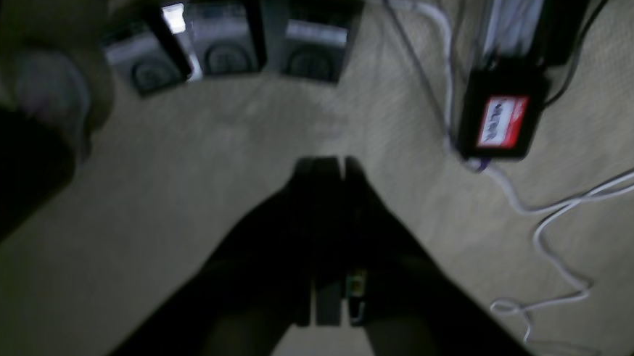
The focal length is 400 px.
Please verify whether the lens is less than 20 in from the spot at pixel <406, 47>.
yes
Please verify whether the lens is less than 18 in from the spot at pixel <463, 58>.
yes
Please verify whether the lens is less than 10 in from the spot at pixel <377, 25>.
yes
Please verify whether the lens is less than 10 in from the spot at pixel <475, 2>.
yes
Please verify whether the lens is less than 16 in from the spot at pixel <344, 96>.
yes
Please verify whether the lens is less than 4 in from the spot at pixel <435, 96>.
no
